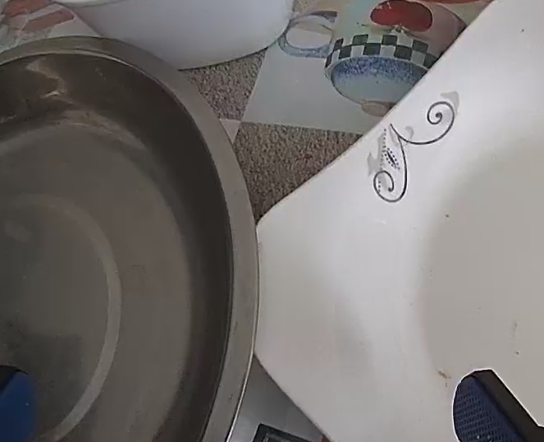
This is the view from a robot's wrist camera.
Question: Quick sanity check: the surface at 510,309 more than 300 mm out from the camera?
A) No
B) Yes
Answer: A

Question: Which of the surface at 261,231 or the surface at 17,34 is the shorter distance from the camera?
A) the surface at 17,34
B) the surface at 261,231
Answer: B

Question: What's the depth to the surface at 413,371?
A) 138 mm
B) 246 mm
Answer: A

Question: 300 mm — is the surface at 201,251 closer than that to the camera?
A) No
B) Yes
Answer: B

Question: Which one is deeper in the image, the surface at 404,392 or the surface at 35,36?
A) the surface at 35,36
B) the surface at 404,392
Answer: A

